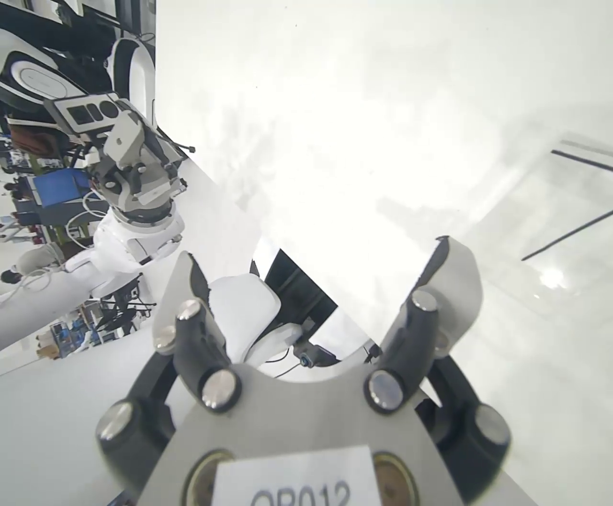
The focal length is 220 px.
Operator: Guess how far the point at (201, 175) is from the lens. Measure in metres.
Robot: The point at (201, 175) sits about 1.565 metres away.
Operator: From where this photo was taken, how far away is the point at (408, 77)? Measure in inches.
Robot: 8.0 inches from the camera.
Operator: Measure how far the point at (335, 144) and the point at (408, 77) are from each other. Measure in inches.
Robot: ~3.9 inches
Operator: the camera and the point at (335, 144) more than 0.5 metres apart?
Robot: Nope
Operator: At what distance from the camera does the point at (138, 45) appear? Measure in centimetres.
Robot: The depth is 103.6 centimetres.
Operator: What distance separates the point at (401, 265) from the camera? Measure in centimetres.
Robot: I'd estimate 25.0 centimetres.
